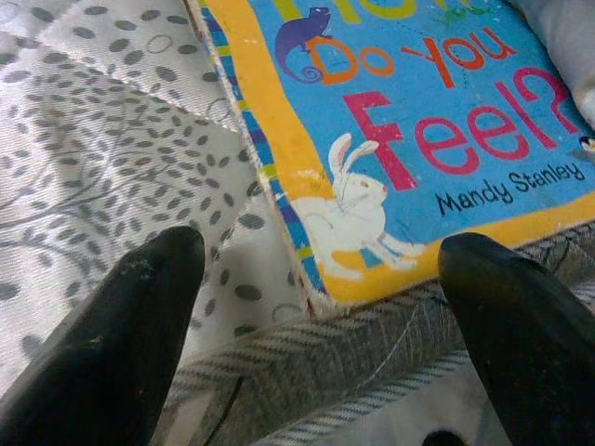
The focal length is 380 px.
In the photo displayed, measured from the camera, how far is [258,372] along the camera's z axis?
4.29 inches

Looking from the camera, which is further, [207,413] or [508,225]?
[508,225]

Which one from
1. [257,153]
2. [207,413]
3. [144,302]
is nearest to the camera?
[144,302]

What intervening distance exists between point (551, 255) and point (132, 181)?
5.69 inches

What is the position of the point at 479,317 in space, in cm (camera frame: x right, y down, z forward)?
(3.8, 2.0, 8.1)

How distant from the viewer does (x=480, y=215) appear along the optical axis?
0.128 m

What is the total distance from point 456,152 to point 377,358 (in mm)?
77

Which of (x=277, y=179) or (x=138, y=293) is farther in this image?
(x=277, y=179)

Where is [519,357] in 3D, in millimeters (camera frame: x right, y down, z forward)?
(40, 24, 68)

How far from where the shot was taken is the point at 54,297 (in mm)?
105

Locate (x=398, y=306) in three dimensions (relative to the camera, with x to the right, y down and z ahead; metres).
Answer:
(0.030, 0.026, 0.117)

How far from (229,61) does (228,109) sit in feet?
0.062

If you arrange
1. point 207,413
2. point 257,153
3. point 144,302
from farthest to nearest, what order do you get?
point 257,153
point 207,413
point 144,302

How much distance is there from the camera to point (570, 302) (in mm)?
64

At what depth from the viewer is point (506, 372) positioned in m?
0.072

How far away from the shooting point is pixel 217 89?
0.140m

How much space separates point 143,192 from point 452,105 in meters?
0.117

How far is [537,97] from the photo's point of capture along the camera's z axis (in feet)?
0.507

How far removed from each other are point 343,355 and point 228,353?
34 millimetres

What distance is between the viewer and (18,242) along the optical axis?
10.9 centimetres

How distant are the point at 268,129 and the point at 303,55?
1.52 inches

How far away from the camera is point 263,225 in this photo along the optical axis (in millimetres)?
122

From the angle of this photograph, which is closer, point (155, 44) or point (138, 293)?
point (138, 293)
